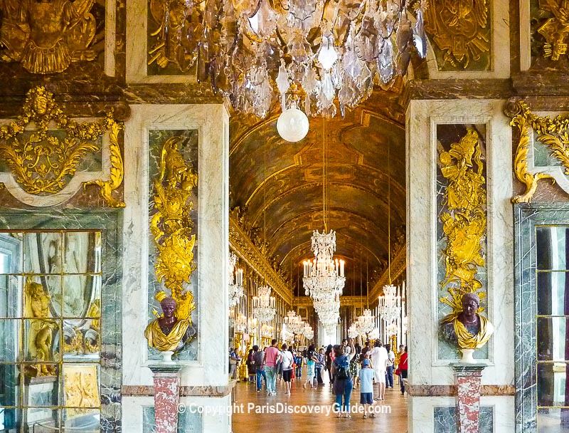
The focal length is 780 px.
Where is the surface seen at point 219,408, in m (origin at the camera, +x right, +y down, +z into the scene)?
(-0.78, 2.30, 9.33)

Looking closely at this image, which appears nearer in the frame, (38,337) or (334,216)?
(38,337)

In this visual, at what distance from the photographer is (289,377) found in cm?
2270

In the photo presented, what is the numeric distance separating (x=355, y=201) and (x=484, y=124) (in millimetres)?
19884

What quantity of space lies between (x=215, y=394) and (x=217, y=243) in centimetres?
183

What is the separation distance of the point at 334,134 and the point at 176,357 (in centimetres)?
1165

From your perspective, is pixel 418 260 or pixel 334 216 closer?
pixel 418 260

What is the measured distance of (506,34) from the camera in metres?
9.62

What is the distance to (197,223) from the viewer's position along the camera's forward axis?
9680mm

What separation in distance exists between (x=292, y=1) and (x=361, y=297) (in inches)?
1855

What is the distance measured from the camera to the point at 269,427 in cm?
1330

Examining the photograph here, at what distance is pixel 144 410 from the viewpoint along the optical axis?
9391mm

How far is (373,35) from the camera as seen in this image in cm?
703

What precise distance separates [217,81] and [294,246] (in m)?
33.4

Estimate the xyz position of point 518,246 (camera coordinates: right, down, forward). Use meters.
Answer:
(2.85, 0.37, 9.47)

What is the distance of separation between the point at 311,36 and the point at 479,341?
405 cm

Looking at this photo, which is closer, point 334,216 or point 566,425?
point 566,425

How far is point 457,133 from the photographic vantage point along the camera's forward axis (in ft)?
31.9

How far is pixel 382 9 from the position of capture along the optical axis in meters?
6.90

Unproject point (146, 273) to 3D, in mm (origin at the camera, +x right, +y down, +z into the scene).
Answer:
(-1714, 701, 9641)

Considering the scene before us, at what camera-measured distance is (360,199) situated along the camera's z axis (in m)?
28.9
